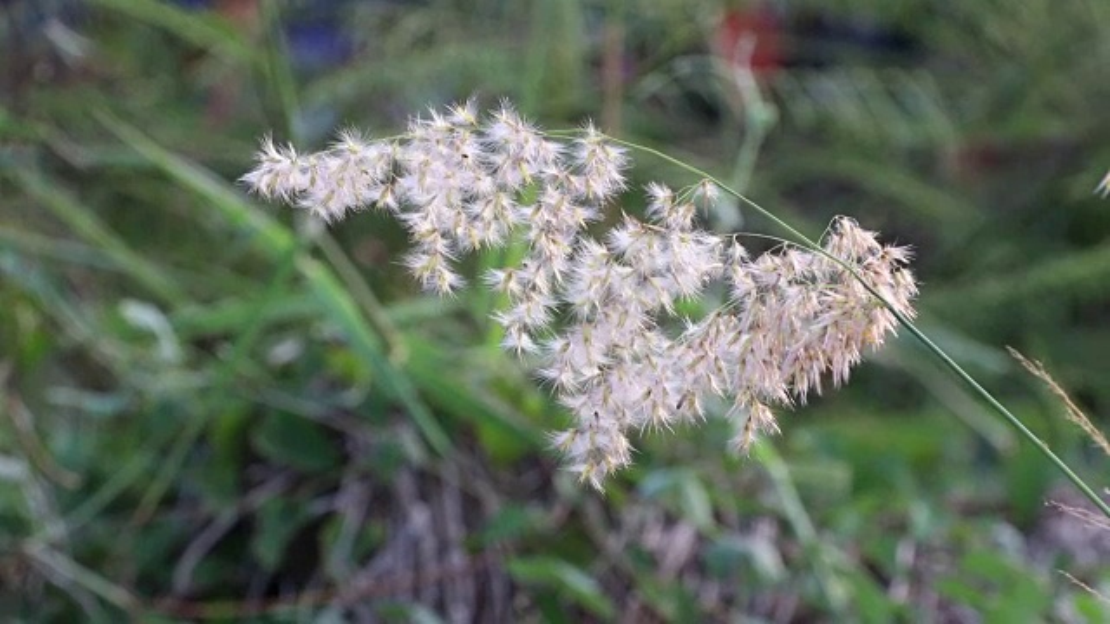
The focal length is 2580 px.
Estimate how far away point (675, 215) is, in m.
0.43
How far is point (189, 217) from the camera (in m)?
0.94
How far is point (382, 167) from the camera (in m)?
0.43
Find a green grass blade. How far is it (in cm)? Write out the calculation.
Position in the image: (306, 266)
Edge pixels: (101, 113), (448, 439)
Size in the image = sqrt((448 - 101)^2 + (439 - 113)^2) = 476 px
Actual size ≈ 13.0 cm
Distance from the camera = focal length * actual size / size in the image = 2580 * 13.0 / 476 = 70.5 cm
